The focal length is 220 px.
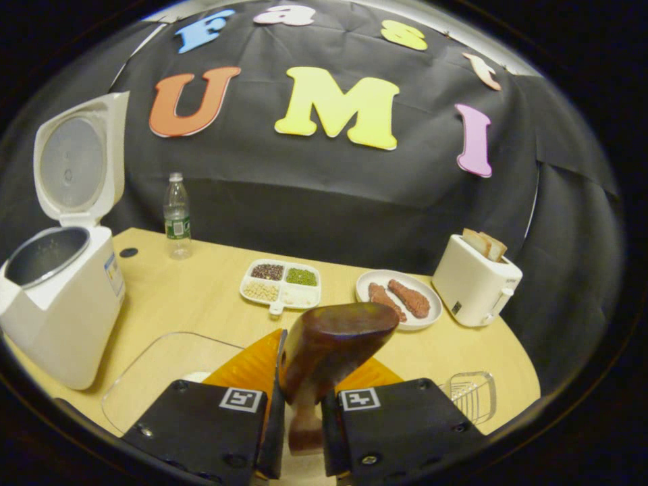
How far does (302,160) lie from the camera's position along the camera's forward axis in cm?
56.2

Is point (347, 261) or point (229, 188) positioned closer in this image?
point (229, 188)

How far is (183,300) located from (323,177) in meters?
0.491

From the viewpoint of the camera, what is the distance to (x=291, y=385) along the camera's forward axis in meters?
0.070

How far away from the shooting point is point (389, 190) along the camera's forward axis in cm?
61.8

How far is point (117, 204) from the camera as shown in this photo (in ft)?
1.557

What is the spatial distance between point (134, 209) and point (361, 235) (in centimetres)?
74.9

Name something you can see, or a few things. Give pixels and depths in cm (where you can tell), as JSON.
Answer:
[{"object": "clear container", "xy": [170, 371]}, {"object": "water bottle", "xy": [176, 216]}, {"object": "cooker", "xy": [61, 303]}, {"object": "wire holder", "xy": [470, 395]}, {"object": "white toaster", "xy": [476, 277], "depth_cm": 36.1}, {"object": "dark wooden spoon", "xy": [335, 343], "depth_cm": 5.2}]

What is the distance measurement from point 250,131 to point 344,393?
641 mm

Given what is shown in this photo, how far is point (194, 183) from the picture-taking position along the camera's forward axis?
1.715 feet

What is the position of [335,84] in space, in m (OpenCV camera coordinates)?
(0.053, -0.547, 0.491)

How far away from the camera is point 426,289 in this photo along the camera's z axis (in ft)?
1.528

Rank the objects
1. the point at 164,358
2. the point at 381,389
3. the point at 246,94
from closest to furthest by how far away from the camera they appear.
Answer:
the point at 381,389
the point at 164,358
the point at 246,94

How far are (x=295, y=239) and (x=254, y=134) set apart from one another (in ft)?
1.208

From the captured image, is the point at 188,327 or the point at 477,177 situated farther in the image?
the point at 477,177

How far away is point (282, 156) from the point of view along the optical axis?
55.0 cm

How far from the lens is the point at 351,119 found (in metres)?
0.541

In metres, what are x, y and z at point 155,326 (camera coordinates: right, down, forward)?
(-0.269, 0.155, 0.249)
